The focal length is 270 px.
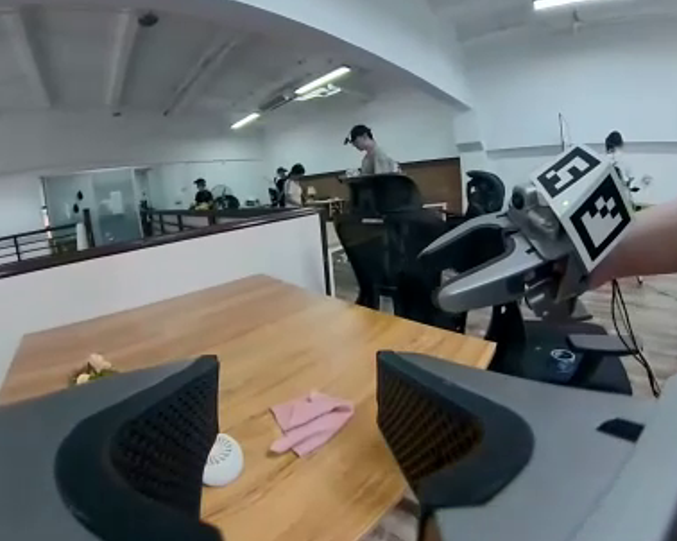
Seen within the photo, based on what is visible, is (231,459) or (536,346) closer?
(231,459)

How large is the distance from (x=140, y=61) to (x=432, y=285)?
496.0cm

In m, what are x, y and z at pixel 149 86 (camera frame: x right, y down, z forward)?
(-3.483, -3.378, 3.581)

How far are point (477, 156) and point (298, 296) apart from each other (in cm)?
415.1

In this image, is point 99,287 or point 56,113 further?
point 56,113

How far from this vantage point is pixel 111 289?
31.61 inches

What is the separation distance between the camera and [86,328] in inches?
26.85

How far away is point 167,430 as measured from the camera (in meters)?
0.065

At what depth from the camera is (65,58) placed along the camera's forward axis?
75.94 inches

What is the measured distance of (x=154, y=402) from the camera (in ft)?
0.199

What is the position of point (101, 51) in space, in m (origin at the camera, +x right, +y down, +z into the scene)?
(-3.281, -3.014, 2.149)

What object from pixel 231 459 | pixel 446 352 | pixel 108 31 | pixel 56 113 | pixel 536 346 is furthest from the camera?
pixel 56 113

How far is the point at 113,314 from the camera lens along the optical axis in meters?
0.800

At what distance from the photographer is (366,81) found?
4249mm

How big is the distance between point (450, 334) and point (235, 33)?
416.6 cm

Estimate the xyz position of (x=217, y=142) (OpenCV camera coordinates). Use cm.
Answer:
(-236.2, -250.9, 461.1)

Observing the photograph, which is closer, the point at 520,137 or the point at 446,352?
the point at 446,352

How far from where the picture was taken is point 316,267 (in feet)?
5.182

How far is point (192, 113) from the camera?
4.286 meters

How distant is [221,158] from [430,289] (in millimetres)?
5043

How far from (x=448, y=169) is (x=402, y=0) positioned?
2.708 metres

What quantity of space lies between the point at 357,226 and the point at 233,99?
16.883 feet

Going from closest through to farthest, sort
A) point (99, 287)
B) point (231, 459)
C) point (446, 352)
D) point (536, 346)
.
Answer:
point (231, 459) → point (446, 352) → point (99, 287) → point (536, 346)
